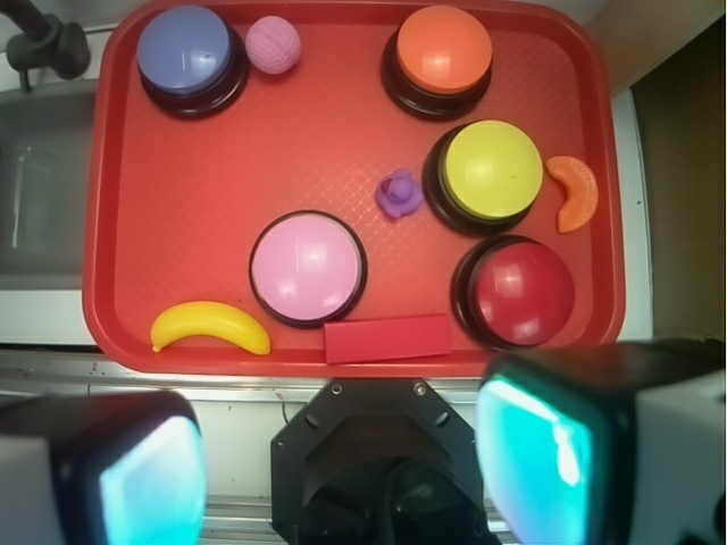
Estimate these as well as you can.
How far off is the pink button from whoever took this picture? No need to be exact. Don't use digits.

Twenty-five centimetres.

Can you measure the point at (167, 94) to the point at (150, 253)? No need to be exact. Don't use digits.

Twelve centimetres.

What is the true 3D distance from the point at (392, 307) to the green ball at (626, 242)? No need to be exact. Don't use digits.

Green ball not found.

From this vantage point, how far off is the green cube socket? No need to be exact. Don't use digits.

Not in this picture.

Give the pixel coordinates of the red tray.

(170, 226)

